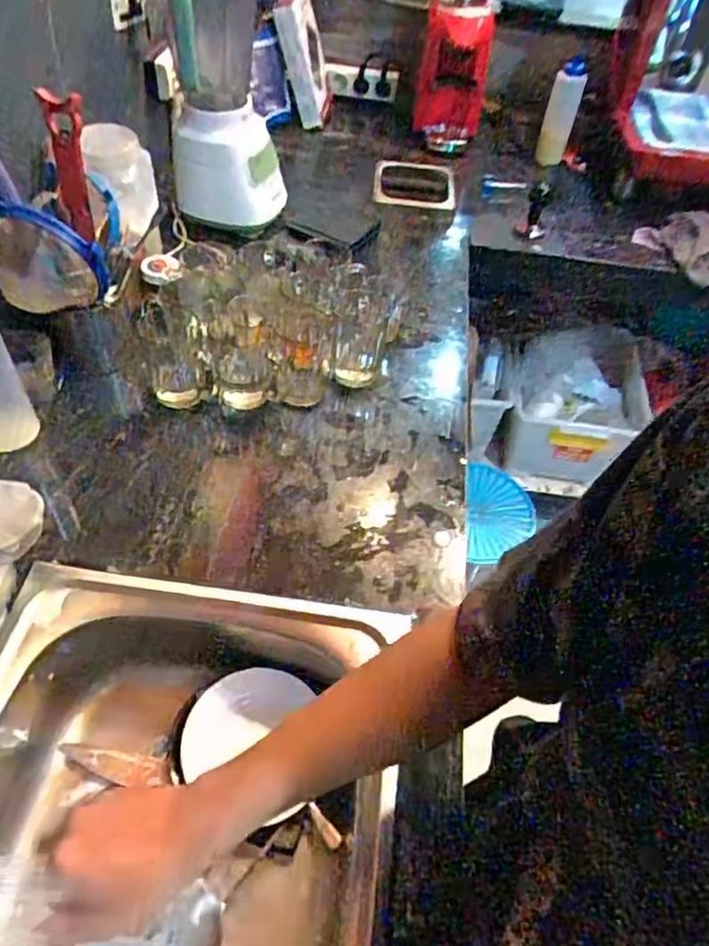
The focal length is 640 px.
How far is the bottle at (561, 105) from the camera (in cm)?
131.4
